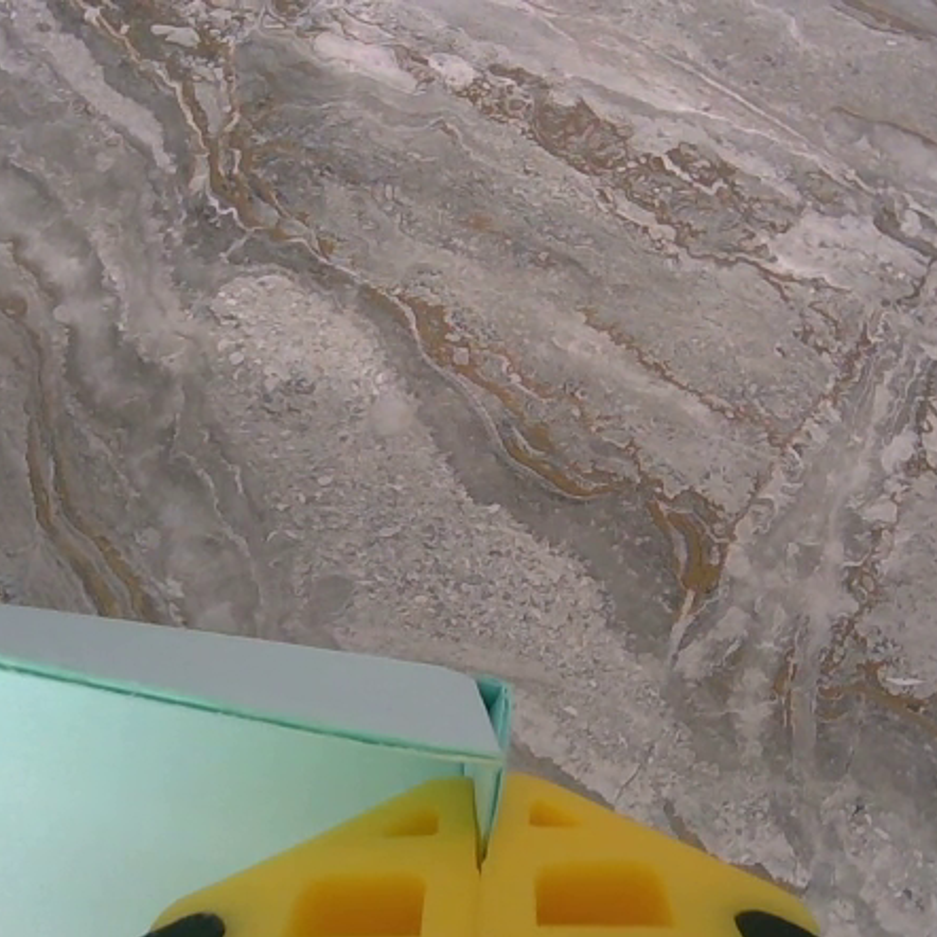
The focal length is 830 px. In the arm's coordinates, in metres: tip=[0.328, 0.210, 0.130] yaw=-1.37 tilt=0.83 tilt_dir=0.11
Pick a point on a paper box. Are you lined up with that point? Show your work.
Paper box: at (64, 764)
Going straight down, the gripper lands at: (431, 837)
Offset right in the picture ≈ -0.047 m
Offset up in the picture ≈ 0.008 m
Picture right, in the arm's axes = (cos(yaw), sin(yaw)) = (cos(-1.37), sin(-1.37)) = (0.199, -0.980)
Picture up, in the arm's axes = (-sin(yaw), cos(yaw)) = (0.980, 0.199)
Move = offset right · picture right + offset up · picture up = -0.047 · (0.199, -0.980) + 0.008 · (0.980, 0.199) = (-0.002, 0.048) m
New position = tip + move = (0.328, 0.210) + (-0.002, 0.048) = (0.326, 0.258) m
Length of the move = √((-0.002)² + 0.048²) = 0.048 m
Lined up (within 0.02 m)? 0.048 ≥ 0.02, so no
